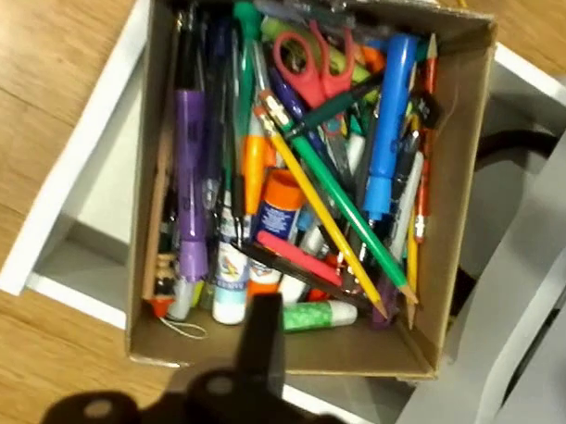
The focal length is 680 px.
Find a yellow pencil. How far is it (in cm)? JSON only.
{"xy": [258, 109], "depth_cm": 43.9}
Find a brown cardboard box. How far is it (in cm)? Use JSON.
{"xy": [349, 350], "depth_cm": 47.3}
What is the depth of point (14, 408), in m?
0.971
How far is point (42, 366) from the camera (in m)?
0.963
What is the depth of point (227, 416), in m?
0.107
